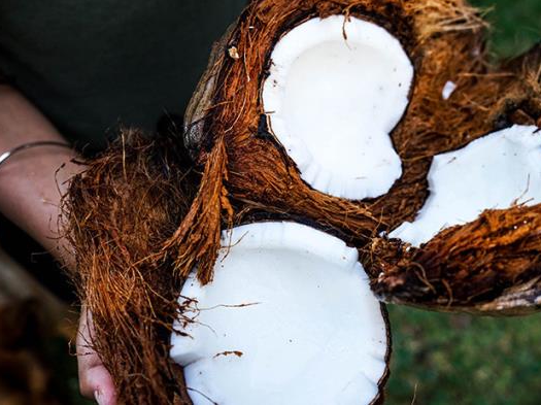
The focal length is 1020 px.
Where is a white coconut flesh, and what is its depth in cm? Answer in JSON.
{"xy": [487, 181], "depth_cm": 65.3}
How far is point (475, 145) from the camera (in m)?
0.666
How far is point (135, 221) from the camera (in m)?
0.616
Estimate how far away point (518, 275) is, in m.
0.582
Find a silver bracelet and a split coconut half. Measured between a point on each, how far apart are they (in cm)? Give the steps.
Silver bracelet: pixel (11, 154), depth ≈ 67.9 cm
Split coconut half: pixel (338, 104), depth ≈ 65.9 cm
Offset in the image plane ≈ 22.0 cm
Depth offset = 67.9 − 65.9 = 2.0 cm
Distance = √(offset in the image plane² + depth offset²) = √(22.0² + 2.0²) = 22.1 cm
